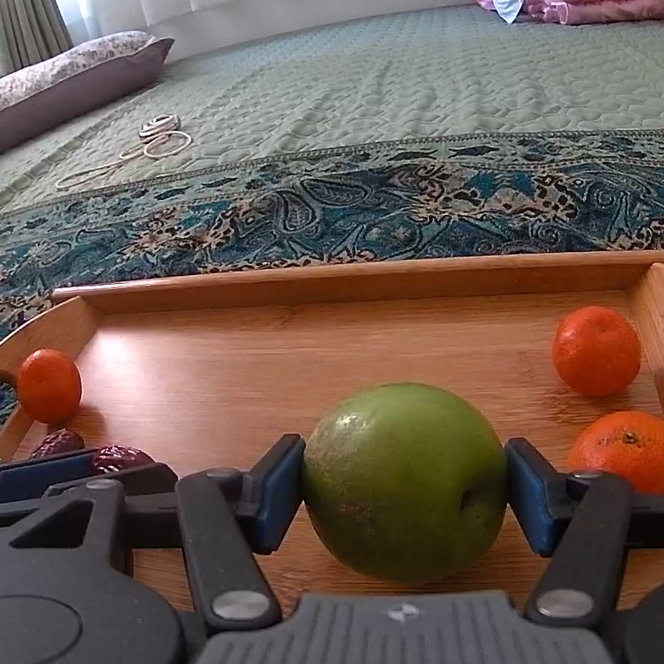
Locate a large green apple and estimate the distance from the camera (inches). 404,481, 4.5 inches
